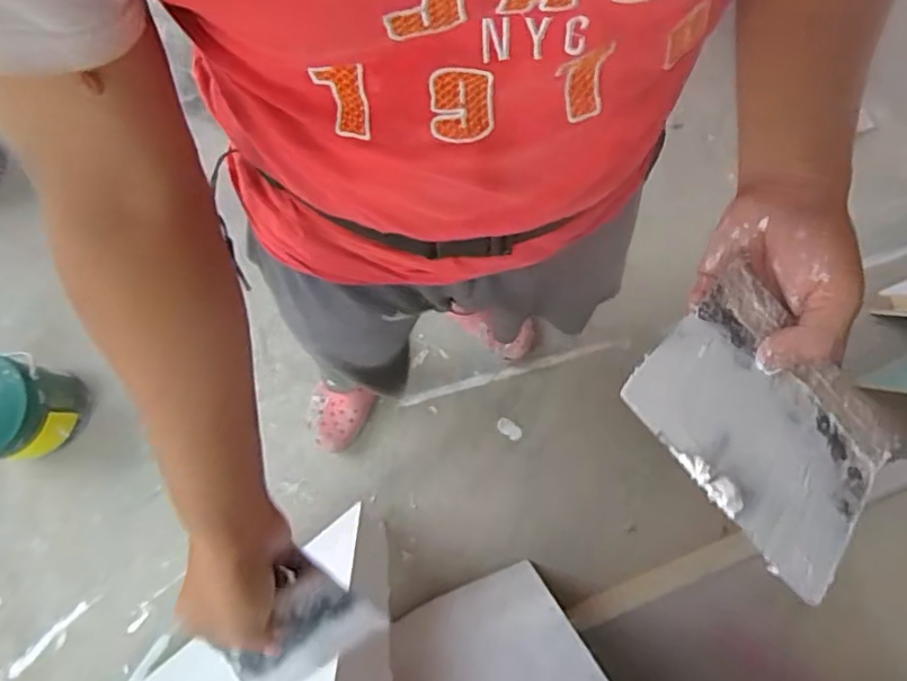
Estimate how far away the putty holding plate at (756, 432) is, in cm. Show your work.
Endpoints: (639, 363), (834, 580)
True span ≈ 14.2 cm
Span in pixels = √((834 − 639)² + (580 − 363)²) = 292 px
Focal length ≈ 650 px
Distance = focal length × true span / span in pixels = 650 × 14.2 / 292 = 31.6 cm
